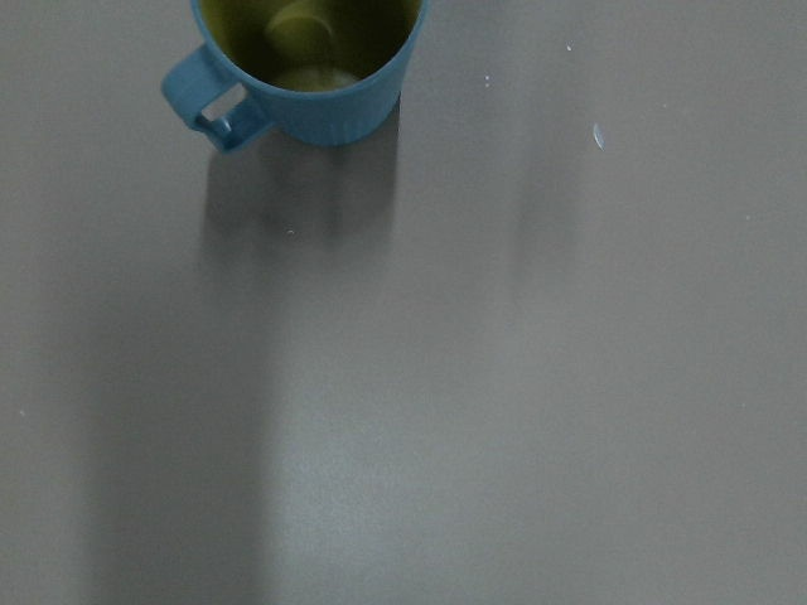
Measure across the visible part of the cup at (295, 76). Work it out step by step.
Actual span ≈ 9.0 cm
Opposite edges: (167, 76), (404, 76)
Apparent span = 404 − 167 = 237 px
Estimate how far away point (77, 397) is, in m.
0.302
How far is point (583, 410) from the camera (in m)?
0.327
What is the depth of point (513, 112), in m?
0.312
